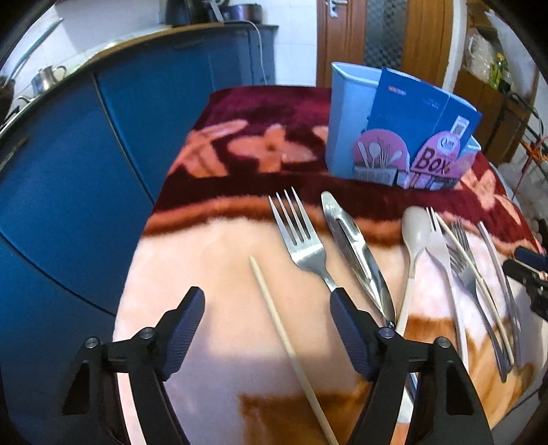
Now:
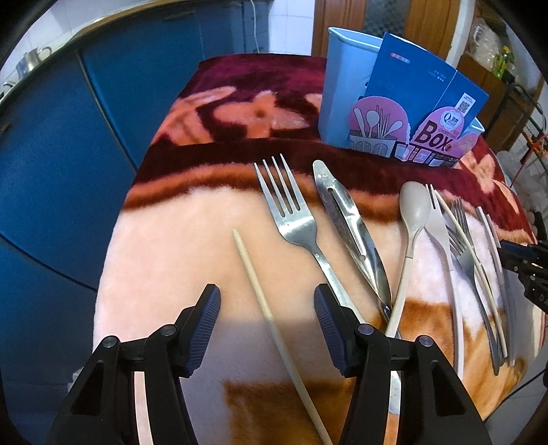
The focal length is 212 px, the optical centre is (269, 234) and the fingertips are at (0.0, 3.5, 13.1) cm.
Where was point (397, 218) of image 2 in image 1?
[400, 241]
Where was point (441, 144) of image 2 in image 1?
[440, 168]
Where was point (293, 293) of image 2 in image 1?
[306, 313]
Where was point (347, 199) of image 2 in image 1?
[353, 227]
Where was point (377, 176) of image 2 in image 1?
[380, 204]
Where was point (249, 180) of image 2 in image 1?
[264, 211]
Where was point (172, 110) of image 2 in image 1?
[187, 141]
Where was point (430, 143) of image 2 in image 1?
[429, 168]
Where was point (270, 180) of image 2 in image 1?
[283, 211]
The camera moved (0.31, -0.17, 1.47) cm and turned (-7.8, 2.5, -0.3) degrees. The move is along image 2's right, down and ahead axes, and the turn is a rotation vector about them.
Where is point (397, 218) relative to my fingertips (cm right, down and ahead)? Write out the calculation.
Same point in image 1: (400, 241)
Lens distortion: too large to triangulate
Estimated depth ≈ 14.2 cm
Right of the camera ≈ 9.9 cm
Down from the camera ≈ -1.2 cm
Offset = (right, down, depth) − fingertips = (9.9, -1.2, 14.2) − (0.0, 3.5, 13.1) = (9.9, -4.7, 1.1) cm
If I closed now, would that point be between the fingertips? no
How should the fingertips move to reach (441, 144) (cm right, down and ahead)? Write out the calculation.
Same point in image 1: (440, 168)
Lens distortion: too large to triangulate
Estimated depth ≈ 14.3 cm
Right of the camera ≈ 17.0 cm
Down from the camera ≈ -8.8 cm
Offset = (right, down, depth) − fingertips = (17.0, -8.8, 14.3) − (0.0, 3.5, 13.1) = (17.0, -12.3, 1.2) cm
If I closed now, would that point be between the fingertips? no
